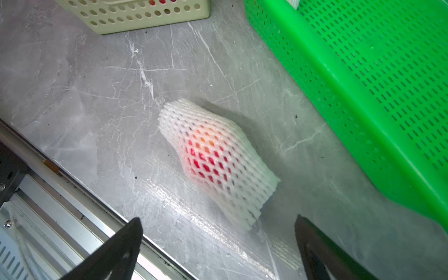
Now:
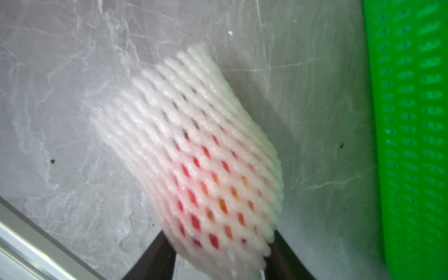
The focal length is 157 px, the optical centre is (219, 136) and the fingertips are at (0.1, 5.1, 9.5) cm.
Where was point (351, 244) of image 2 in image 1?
[342, 183]
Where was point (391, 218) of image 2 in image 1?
[356, 145]
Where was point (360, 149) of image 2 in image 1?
[310, 114]
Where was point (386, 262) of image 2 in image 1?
[376, 186]
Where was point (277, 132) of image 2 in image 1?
[252, 123]
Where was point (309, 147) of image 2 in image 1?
[275, 124]
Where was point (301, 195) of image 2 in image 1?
[284, 156]
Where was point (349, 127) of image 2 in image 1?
[296, 104]
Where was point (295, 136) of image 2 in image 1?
[264, 120]
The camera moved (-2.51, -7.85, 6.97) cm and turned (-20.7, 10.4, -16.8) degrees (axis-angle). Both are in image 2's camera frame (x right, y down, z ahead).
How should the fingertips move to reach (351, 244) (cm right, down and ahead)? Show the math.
Same point in image 1: (342, 183)
Lens distortion: small
Corrected for the turn = (342, 183) rotated by (20.7, -10.4, 16.8) degrees = (288, 148)
Disparity in y = 148 − 244 = -96 px
Pixels from centre = 148 − 136 = 12 px
Depth = (focal length × move down − pixels from centre × move ahead) / disparity = (157 × (-7.85) − 12 × 6.97) / (-96) = (-1232.45 − 83.64) / (-96) = -1316.09 / (-96) = 13.7 cm
Right of the camera ≈ 11.6 cm
Down from the camera ≈ 8.8 cm
Offset = (right, down, depth) − fingertips = (11.6, 8.8, 13.7) − (0.1, 5.1, 9.5) = (11.5, 3.7, 4.2) cm
Would closing now pinch that exact spot? no
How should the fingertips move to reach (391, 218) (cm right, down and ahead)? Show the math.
Same point in image 1: (356, 145)
Lens distortion: small
Corrected for the turn = (356, 145) rotated by (20.7, -10.4, 16.8) degrees = (313, 122)
Disparity in y = 122 − 218 = -96 px
Pixels from centre = 122 − 136 = -14 px
Depth = (focal length × move down − pixels from centre × move ahead) / disparity = (157 × (-7.85) − (-14) × 6.97) / (-96) = (-1232.45 − (-97.58)) / (-96) = -1134.87 / (-96) = 11.8 cm
Right of the camera ≈ 13.0 cm
Down from the camera ≈ 5.7 cm
Offset = (right, down, depth) − fingertips = (13.0, 5.7, 11.8) − (0.1, 5.1, 9.5) = (12.9, 0.6, 2.3) cm
Would closing now pinch that exact spot? no
